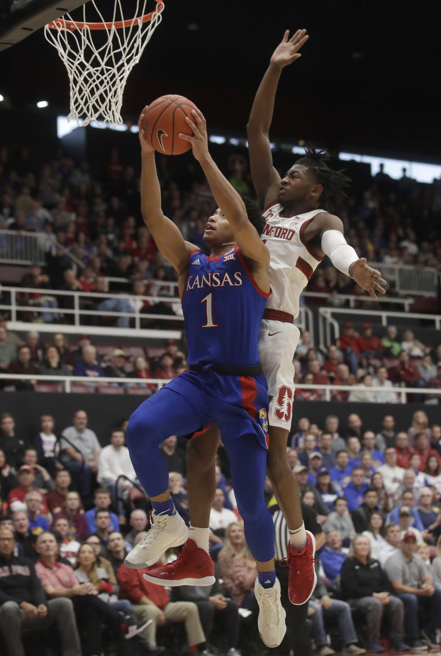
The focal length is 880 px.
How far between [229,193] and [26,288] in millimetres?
9801

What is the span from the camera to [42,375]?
12305 millimetres

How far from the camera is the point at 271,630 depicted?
5.44 m

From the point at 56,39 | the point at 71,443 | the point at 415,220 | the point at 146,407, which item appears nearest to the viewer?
the point at 146,407

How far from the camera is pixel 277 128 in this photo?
24047 millimetres

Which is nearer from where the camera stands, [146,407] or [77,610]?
[146,407]

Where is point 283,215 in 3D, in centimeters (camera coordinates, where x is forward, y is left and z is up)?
(572, -41, 73)

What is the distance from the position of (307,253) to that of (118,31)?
5079 millimetres

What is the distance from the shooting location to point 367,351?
54.2ft

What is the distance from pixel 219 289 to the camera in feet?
17.1

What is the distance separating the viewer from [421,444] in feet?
46.2

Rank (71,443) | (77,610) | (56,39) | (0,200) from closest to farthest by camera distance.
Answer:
(56,39)
(77,610)
(71,443)
(0,200)

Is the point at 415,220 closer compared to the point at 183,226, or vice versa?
the point at 183,226

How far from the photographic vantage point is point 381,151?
2564cm

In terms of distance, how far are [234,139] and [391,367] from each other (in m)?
9.57

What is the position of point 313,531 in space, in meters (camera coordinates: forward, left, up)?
(9.30, -0.98, -2.14)

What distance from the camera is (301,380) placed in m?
14.6

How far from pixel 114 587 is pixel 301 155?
1520cm

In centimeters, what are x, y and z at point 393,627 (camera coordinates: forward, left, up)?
(1110, -219, -377)

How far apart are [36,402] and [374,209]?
519 inches

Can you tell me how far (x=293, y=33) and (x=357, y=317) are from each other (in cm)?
662

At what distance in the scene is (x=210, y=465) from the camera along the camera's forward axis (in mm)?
5473

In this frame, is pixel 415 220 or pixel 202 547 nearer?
pixel 202 547
